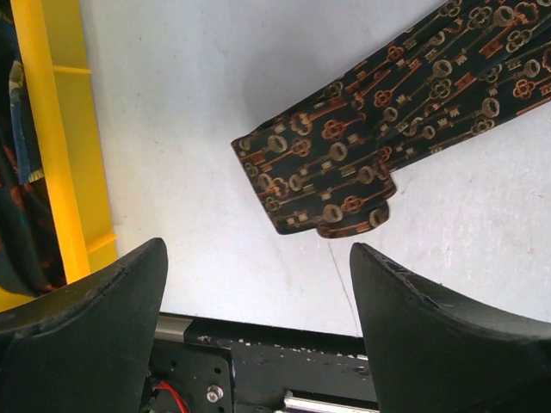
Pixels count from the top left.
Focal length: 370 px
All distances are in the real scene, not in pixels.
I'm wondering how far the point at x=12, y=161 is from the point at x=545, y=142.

335 mm

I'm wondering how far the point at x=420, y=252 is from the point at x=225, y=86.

172 mm

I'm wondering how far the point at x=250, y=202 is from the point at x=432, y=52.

147 mm

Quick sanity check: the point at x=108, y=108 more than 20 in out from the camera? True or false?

false

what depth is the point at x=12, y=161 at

241 mm

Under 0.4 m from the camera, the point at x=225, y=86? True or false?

true

